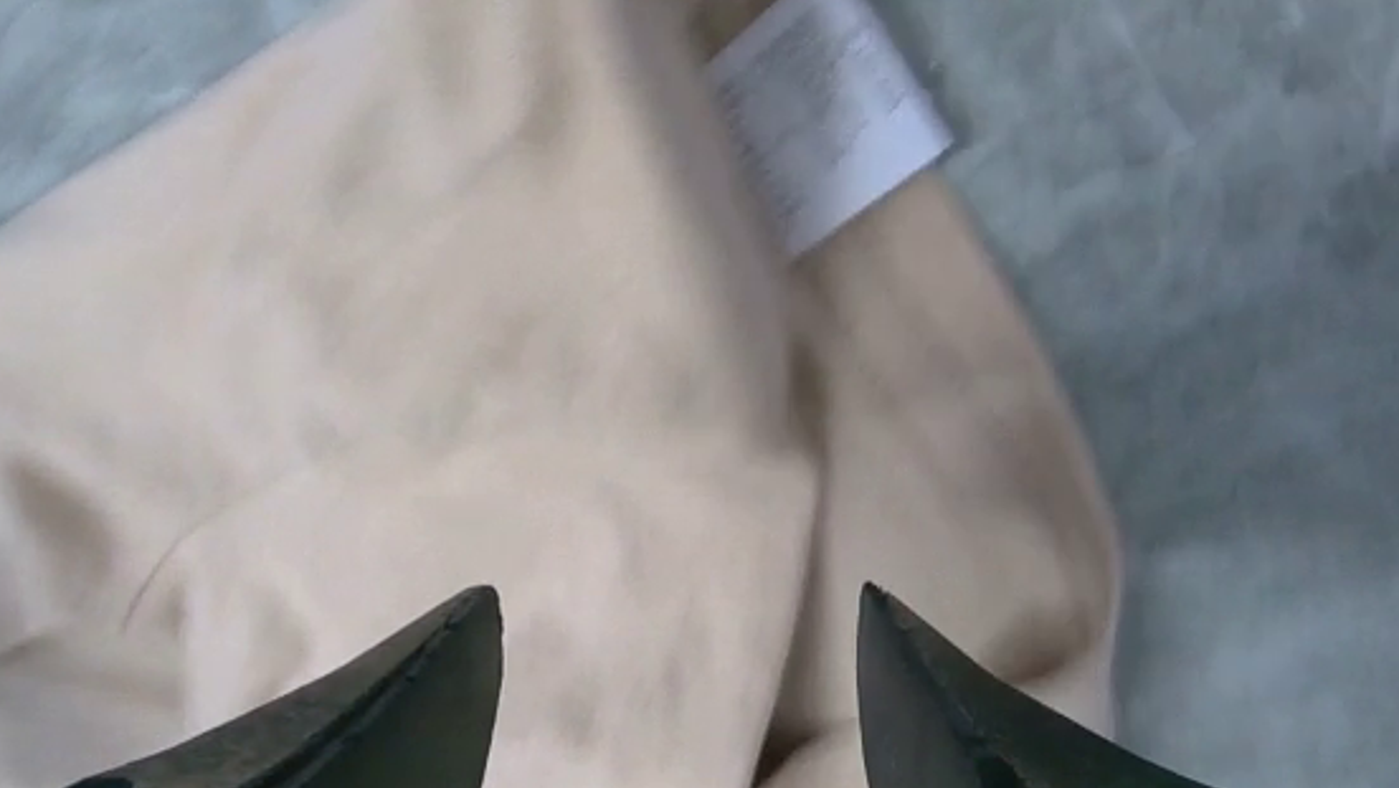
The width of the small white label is 28 mm.
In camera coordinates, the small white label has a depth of 150 mm.
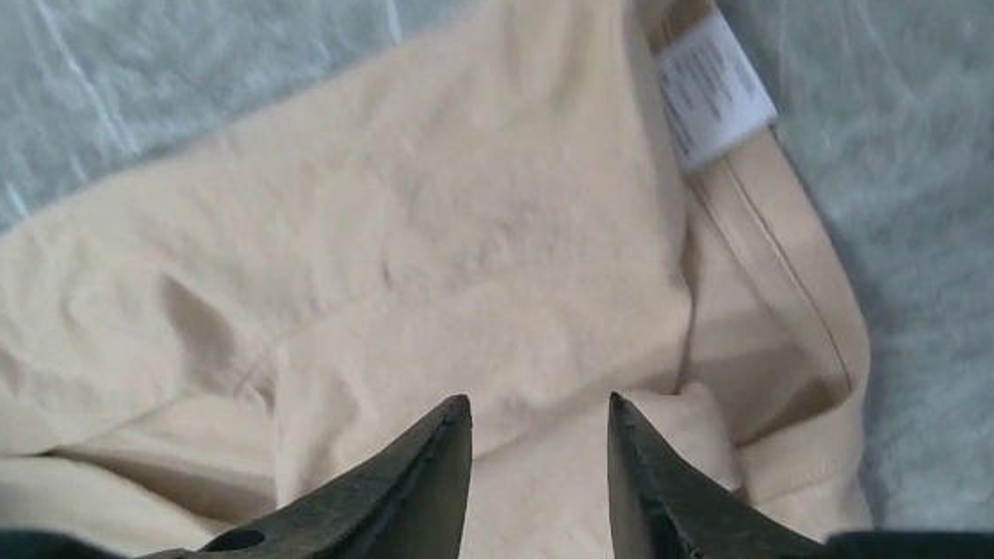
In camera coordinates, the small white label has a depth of 192 mm.
